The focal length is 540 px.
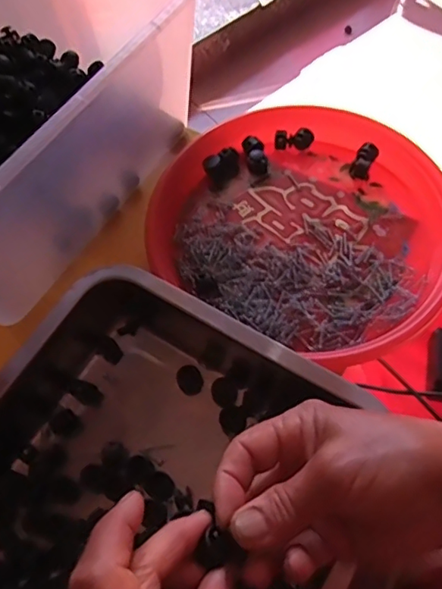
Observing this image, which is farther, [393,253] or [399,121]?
[399,121]

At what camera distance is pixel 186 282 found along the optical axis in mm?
411

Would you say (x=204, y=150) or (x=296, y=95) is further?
(x=296, y=95)

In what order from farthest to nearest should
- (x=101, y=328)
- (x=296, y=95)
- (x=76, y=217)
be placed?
(x=296, y=95) > (x=76, y=217) > (x=101, y=328)

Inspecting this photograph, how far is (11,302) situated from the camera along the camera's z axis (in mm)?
393

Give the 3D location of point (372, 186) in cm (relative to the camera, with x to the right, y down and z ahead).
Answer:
(12.9, -9.2, 45.1)

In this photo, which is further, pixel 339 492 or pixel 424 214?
pixel 424 214

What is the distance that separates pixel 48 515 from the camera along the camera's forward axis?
345 mm

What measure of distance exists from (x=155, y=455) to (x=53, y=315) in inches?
4.72

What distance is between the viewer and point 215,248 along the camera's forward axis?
422 millimetres

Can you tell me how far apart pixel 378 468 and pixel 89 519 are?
0.645ft

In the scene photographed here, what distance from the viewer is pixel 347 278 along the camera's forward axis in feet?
1.333

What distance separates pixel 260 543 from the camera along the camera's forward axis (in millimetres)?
239

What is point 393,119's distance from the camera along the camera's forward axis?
4.554 ft

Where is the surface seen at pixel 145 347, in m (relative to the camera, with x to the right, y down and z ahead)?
(-0.056, 0.039, 0.399)

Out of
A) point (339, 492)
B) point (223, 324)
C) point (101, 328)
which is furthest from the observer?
point (101, 328)

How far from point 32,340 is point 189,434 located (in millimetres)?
128

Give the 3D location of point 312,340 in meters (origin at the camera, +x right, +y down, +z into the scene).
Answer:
(0.066, 0.033, 0.383)

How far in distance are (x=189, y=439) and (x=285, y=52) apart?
1.140 m

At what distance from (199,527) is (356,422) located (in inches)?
3.45

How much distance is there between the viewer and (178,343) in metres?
0.390

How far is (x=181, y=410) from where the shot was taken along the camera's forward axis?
14.88 inches

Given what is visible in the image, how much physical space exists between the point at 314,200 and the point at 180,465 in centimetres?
23.7
